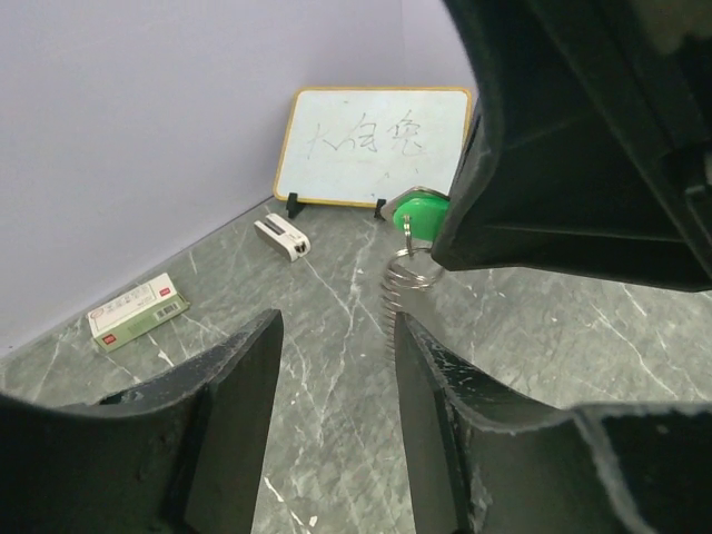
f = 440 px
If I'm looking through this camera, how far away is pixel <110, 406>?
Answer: 2.8 inches.
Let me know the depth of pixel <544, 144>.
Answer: 3.2 inches.
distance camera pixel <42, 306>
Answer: 24.0 inches.
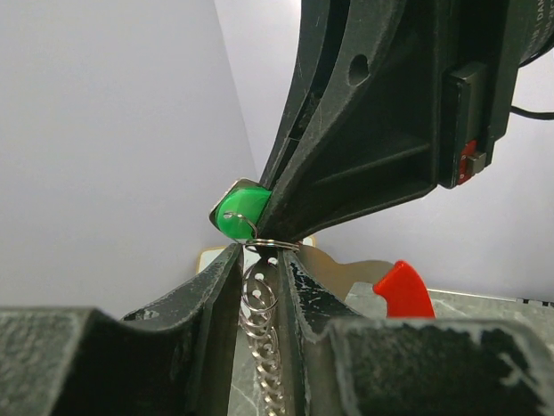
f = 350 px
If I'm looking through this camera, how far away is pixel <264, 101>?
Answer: 35.6 inches.
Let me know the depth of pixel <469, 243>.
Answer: 28.3 inches.
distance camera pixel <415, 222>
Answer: 30.5 inches.
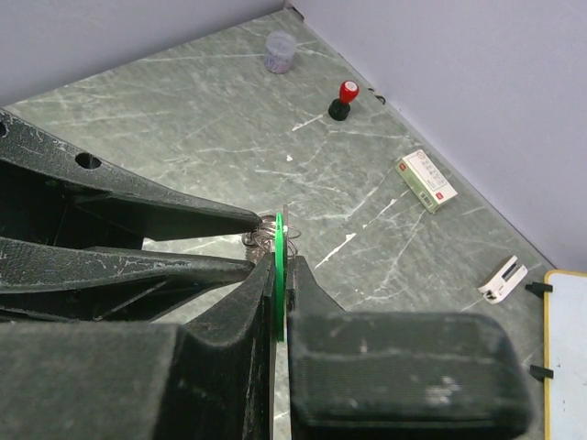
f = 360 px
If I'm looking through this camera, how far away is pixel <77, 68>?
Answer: 24.4 inches.
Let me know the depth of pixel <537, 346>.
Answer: 24.0 inches.
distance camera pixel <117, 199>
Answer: 6.2 inches.
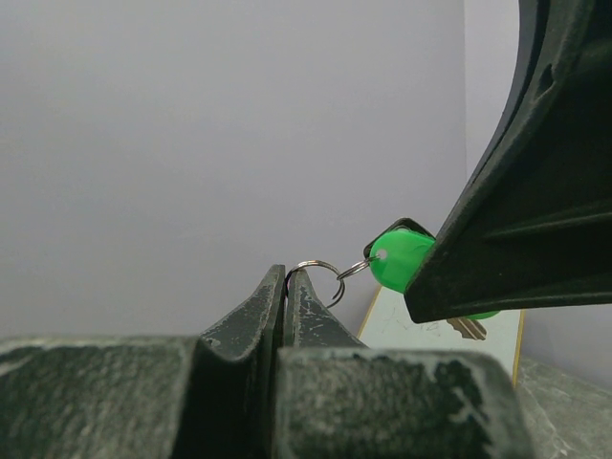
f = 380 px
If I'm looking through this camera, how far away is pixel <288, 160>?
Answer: 28.9 inches.
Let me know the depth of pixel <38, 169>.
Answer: 22.4 inches.
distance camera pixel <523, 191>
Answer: 4.3 inches.
